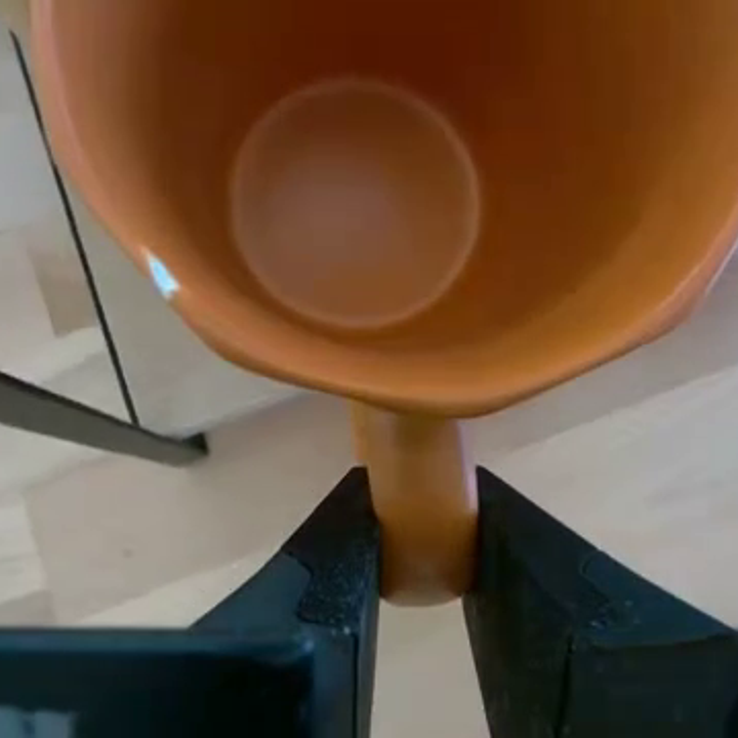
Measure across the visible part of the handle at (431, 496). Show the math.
Real size ~ 1.4 cm
Endpoints: (374, 506), (474, 490)
Size in pixels = sqrt((474 - 374)**2 + (506 - 490)**2) = 101 px
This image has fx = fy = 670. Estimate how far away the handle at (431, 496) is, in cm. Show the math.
Depth = focal length * real size / size in pixels = 670 * 1.4 / 101 = 9.3 cm
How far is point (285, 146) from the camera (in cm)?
11.4
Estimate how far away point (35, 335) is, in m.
0.232
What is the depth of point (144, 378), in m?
0.185
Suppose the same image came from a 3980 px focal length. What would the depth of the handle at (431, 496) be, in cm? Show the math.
Depth = focal length * real size / size in pixels = 3980 * 1.4 / 101 = 55.2 cm
